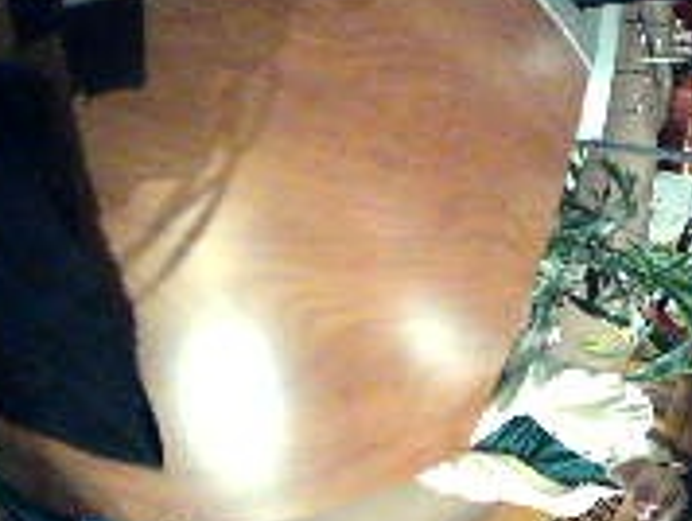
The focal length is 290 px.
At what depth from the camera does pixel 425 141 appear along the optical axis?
19.6 cm

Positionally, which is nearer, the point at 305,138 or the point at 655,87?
the point at 305,138

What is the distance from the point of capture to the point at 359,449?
0.282 meters

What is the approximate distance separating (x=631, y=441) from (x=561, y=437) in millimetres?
191

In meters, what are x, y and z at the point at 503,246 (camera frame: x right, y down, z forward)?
(0.160, -0.012, 0.269)

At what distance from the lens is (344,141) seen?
176 millimetres

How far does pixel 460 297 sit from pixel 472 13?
0.841ft

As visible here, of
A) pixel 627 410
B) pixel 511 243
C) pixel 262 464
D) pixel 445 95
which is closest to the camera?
pixel 445 95

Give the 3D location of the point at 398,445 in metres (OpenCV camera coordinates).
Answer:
(0.048, 0.214, 0.307)

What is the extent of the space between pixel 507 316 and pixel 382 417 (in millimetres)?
185

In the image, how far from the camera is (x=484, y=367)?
32.8 cm

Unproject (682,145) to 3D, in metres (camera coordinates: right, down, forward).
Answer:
(4.106, -1.419, 1.841)

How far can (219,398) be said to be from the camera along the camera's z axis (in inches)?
7.95

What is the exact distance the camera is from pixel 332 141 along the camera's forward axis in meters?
0.174

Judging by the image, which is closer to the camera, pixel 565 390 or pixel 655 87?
pixel 565 390

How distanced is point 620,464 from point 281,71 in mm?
1003

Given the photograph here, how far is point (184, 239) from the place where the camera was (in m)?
0.163

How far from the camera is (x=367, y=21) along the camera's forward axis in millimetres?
151

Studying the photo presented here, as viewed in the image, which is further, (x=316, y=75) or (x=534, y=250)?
(x=534, y=250)

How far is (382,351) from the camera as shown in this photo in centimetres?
24.8

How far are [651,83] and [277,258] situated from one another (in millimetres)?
3946

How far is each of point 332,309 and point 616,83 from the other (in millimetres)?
3027

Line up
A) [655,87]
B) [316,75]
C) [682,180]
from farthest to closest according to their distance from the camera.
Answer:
[682,180] → [655,87] → [316,75]
